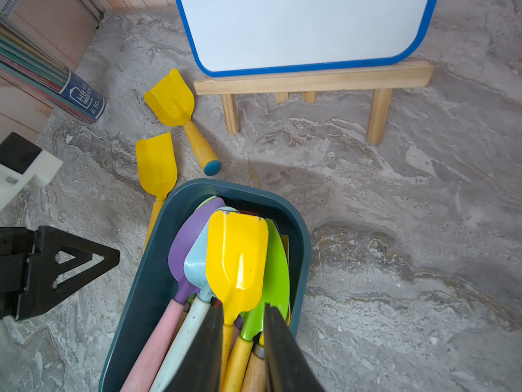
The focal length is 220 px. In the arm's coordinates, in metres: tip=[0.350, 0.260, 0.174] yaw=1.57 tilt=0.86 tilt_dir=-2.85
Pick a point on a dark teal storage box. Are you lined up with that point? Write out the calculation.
Dark teal storage box: at (154, 286)
Spot straight below the gripper: (287, 297)
Gap right in the image ≈ -0.149 m
Gap up in the image ≈ 0.007 m
Image right, in the arm's axes = (cos(yaw), sin(yaw)) = (cos(1.57), sin(1.57)) = (0.001, 1.000)
Image up, in the arm's axes = (-sin(yaw), cos(yaw)) = (-1.000, 0.001)
Move = gap right × image right + gap up × image up = -0.149 × (0.001, 1.000) + 0.007 × (-1.000, 0.001) = (-0.007, -0.149) m
Goal = tip + move = (0.350, 0.260) + (-0.007, -0.149) = (0.343, 0.111) m
Length of the move = √((-0.007)² + (-0.149)²) = 0.149 m
Lined up (within 0.02 m)? 0.149 ≥ 0.02, so no
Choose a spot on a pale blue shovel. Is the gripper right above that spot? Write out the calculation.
Pale blue shovel: at (195, 257)
Spot straight below the gripper: (287, 297)
Gap right in the image ≈ -0.094 m
Gap up in the image ≈ 0.035 m
Image right, in the arm's axes = (cos(yaw), sin(yaw)) = (cos(1.57), sin(1.57)) = (0.001, 1.000)
Image up, in the arm's axes = (-sin(yaw), cos(yaw)) = (-1.000, 0.001)
Move = gap right × image right + gap up × image up = -0.094 × (0.001, 1.000) + 0.035 × (-1.000, 0.001) = (-0.035, -0.094) m
Goal = tip + move = (0.350, 0.260) + (-0.035, -0.094) = (0.315, 0.166) m
Length of the move = √((-0.035)² + (-0.094)²) = 0.100 m
Lined up (within 0.02 m)? 0.100 ≥ 0.02, so no
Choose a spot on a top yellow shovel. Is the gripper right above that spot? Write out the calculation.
Top yellow shovel: at (169, 98)
Spot straight below the gripper: (287, 297)
Gap right in the image ≈ -0.183 m
Gap up in the image ≈ 0.282 m
Image right, in the arm's axes = (cos(yaw), sin(yaw)) = (cos(1.57), sin(1.57)) = (0.001, 1.000)
Image up, in the arm's axes = (-sin(yaw), cos(yaw)) = (-1.000, 0.001)
Move = gap right × image right + gap up × image up = -0.183 × (0.001, 1.000) + 0.282 × (-1.000, 0.001) = (-0.282, -0.183) m
Goal = tip + move = (0.350, 0.260) + (-0.282, -0.183) = (0.068, 0.077) m
Length of the move = √((-0.282)² + (-0.183)²) = 0.336 m
Lined up (within 0.02 m)? 0.336 ≥ 0.02, so no
